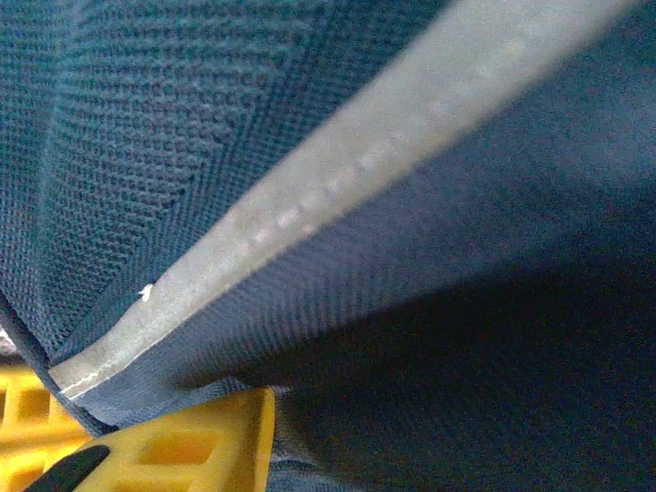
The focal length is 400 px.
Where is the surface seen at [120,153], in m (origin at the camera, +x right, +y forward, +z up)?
(-0.034, 0.066, 0.016)

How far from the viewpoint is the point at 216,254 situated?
67 mm

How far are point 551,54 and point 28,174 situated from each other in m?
0.095

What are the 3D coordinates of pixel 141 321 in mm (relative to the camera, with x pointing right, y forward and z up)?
(-37, 81, -14)

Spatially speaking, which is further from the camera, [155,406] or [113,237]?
[155,406]

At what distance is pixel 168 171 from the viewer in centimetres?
6.4

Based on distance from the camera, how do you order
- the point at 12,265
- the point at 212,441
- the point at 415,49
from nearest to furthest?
the point at 415,49, the point at 212,441, the point at 12,265

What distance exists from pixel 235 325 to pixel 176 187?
26 millimetres

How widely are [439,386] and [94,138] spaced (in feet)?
0.234

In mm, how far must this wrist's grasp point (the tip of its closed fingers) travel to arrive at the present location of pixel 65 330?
65

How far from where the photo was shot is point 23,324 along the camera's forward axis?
0.327ft

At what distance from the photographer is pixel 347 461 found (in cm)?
8.0

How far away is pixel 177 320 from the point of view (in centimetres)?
7.6

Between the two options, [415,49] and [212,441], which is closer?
[415,49]

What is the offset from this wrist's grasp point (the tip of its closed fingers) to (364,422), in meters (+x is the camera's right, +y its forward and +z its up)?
(0.006, -0.018, 0.003)

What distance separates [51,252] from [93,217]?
2.0 cm

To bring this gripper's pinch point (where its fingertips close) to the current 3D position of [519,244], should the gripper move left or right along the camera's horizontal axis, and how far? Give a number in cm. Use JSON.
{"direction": "right", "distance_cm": 2.6}

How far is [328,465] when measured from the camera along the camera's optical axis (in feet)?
0.275

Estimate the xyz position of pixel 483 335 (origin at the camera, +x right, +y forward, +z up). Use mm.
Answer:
(25, 66, -14)

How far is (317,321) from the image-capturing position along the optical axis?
6.8 centimetres

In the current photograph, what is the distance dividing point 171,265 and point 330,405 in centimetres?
4.0

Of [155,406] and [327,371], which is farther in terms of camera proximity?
[155,406]

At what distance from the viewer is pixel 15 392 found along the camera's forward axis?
123 mm

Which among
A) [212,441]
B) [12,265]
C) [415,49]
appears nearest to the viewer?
[415,49]

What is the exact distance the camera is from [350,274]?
6.1 cm

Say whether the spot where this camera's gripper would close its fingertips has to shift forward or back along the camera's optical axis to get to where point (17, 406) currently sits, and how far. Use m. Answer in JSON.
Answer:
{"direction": "forward", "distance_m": 0.030}
